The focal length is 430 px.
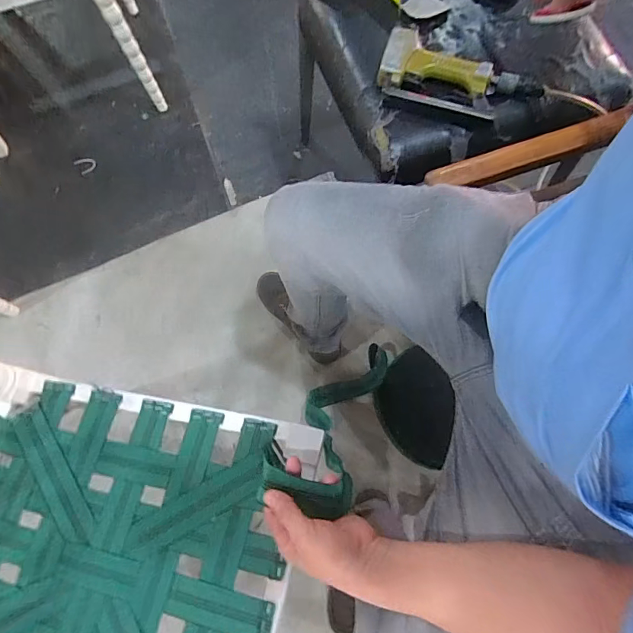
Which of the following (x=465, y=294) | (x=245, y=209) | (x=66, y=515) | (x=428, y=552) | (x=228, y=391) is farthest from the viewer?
(x=245, y=209)

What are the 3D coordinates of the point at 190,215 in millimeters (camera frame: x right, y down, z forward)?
(-342, -272, 1157)

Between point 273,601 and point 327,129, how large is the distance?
109.6cm

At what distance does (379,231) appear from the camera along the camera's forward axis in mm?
522

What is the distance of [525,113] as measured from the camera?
2.173 ft

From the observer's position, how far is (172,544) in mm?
539

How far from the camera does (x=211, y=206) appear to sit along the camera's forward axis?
1.177 meters

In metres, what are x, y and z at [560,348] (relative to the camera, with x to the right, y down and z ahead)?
(0.190, 0.025, 0.332)

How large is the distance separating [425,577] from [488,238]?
13.98 inches

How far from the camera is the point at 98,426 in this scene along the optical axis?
0.581 meters

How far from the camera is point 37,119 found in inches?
47.87

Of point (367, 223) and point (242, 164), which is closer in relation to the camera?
point (367, 223)

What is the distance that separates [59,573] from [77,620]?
2.31 inches

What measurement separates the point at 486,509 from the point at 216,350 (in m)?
0.735

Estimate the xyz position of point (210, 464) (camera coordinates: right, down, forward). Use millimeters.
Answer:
(-139, 193, 561)

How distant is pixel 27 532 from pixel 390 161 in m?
0.723

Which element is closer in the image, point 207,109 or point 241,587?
point 241,587

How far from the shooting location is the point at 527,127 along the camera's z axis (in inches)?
26.56

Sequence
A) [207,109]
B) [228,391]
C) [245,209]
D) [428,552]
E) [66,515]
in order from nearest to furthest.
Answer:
[428,552]
[66,515]
[228,391]
[245,209]
[207,109]

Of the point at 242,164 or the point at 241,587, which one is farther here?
the point at 242,164

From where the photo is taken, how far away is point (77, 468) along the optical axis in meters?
0.574

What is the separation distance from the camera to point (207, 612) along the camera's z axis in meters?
0.517

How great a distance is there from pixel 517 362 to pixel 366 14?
2.101 feet
